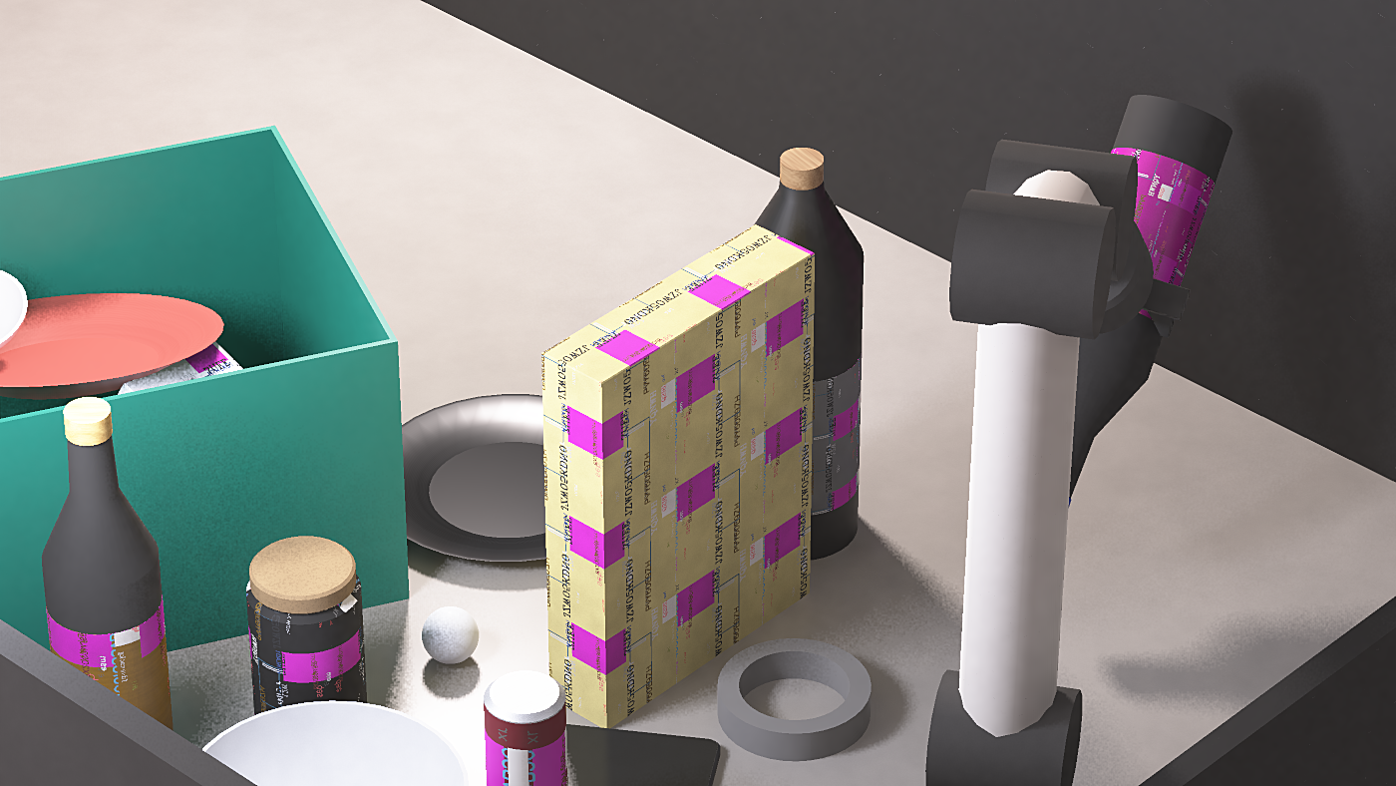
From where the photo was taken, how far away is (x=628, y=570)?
318.9cm

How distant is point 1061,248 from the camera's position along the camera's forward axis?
2849 millimetres

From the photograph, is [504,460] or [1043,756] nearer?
[1043,756]

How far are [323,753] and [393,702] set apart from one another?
0.338 feet

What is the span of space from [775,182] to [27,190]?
0.675 metres

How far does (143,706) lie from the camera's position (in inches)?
123.39

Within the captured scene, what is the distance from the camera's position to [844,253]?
10.770ft

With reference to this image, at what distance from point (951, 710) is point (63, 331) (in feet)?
2.506

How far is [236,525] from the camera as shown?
10.761ft

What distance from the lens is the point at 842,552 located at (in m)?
3.414

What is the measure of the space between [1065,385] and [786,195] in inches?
16.25

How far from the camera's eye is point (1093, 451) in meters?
3.516

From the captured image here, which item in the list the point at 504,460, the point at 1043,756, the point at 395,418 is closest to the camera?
the point at 1043,756

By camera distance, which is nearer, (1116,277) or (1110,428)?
(1116,277)

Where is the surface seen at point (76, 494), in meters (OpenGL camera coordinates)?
(-0.399, -0.065, -3.057)

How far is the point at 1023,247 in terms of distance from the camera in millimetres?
2854

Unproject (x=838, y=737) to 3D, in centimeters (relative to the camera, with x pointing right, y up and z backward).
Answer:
(9.5, -23.3, -321.8)
